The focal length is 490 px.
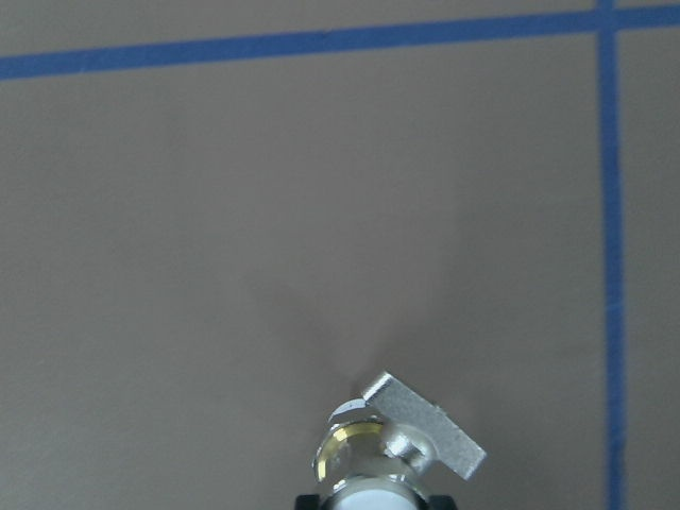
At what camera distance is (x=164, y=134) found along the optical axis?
0.23 meters

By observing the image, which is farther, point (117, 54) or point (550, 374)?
point (550, 374)

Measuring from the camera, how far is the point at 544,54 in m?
0.23

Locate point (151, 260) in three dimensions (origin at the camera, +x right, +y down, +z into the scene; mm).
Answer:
(-88, 2, 231)

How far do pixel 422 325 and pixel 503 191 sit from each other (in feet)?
0.25

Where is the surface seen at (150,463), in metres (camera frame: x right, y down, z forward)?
(-0.093, 0.102, 0.241)

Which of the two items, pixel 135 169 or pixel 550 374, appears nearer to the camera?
pixel 135 169

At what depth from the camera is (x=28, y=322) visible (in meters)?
0.23

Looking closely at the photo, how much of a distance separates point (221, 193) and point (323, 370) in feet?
0.32

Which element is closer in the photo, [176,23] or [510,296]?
[176,23]

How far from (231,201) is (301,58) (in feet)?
0.24

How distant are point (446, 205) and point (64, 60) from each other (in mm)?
186

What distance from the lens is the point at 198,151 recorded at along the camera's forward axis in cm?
22.7

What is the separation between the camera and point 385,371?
0.24 meters

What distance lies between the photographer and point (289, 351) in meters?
0.24

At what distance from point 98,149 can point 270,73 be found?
0.281 ft

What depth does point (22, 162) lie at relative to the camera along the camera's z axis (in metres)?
0.22

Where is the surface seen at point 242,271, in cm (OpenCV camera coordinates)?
(-4.6, 0.7, 23.4)

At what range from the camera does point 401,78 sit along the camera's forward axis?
0.23 m

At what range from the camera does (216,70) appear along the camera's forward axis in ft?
0.73

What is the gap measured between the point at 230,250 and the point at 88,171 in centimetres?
7.3
